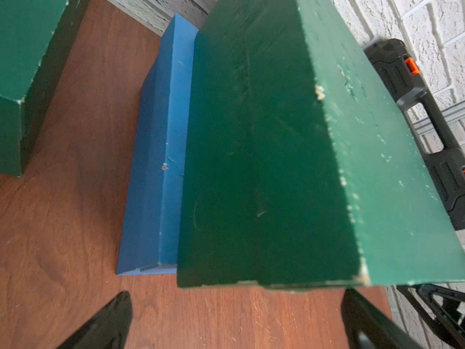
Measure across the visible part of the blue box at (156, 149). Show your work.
True size ≈ 24.2 cm
Opposite edges: (146, 274), (168, 25)
Size in the image = √((168 − 146)² + (274 − 25)²) = 250 px
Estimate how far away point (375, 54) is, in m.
0.439
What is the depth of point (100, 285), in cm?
20.8
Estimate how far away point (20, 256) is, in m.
0.180
